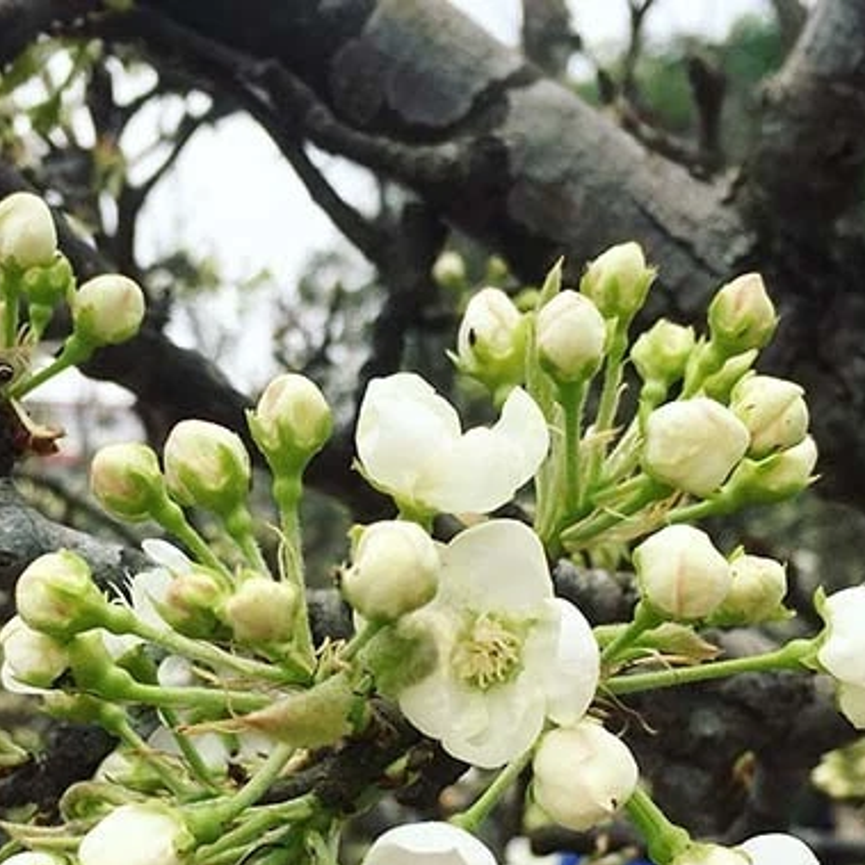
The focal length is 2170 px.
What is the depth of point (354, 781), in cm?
27.6
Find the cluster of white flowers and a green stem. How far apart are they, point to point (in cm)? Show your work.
Cluster of white flowers: pixel (414, 656), depth ≈ 26.1 cm
Green stem: pixel (710, 669), depth ≈ 27.8 cm
Gap in the image plane ≈ 3.8 cm
Depth gap = 27.8 − 26.1 = 1.7 cm
Straight-line distance = √(gap in the image plane² + depth gap²) = √(3.8² + 1.7²) = 4.2 cm
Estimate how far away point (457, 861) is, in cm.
26.4
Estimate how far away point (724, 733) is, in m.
0.411
